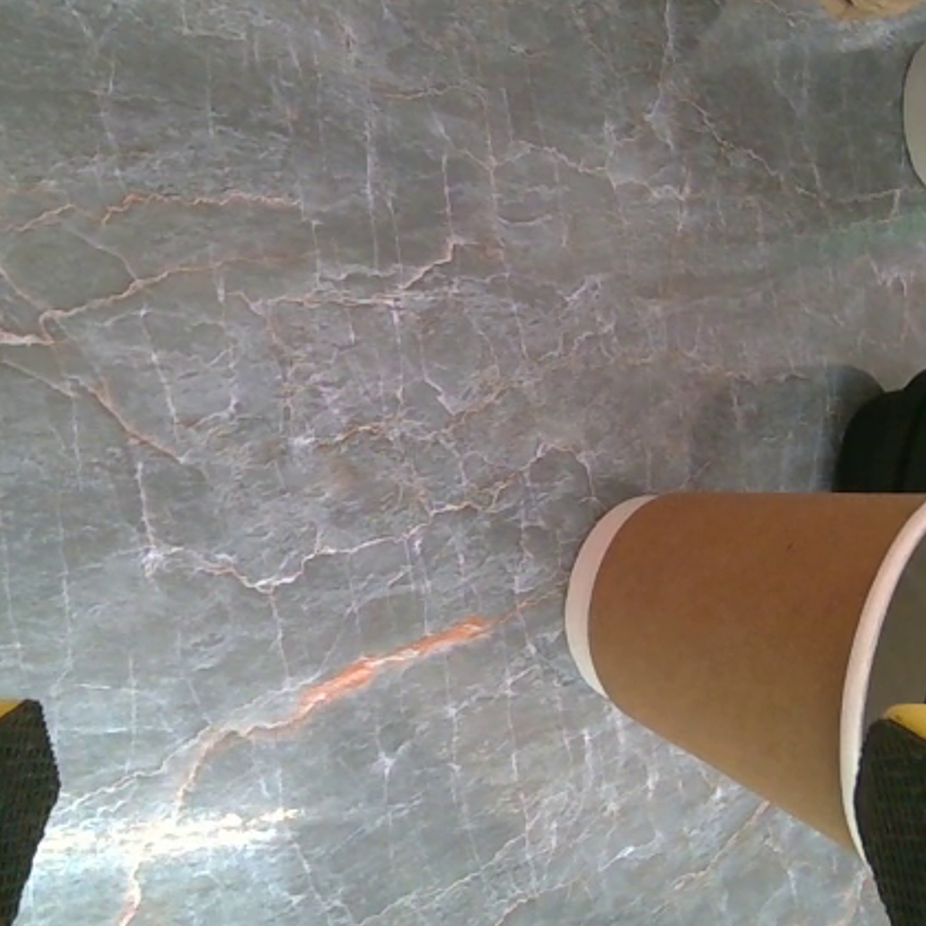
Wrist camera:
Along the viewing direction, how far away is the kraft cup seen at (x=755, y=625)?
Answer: about 18cm
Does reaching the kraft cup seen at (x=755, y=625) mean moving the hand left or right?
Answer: right
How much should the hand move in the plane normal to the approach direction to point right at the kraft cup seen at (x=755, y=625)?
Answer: 6cm right, 4cm down
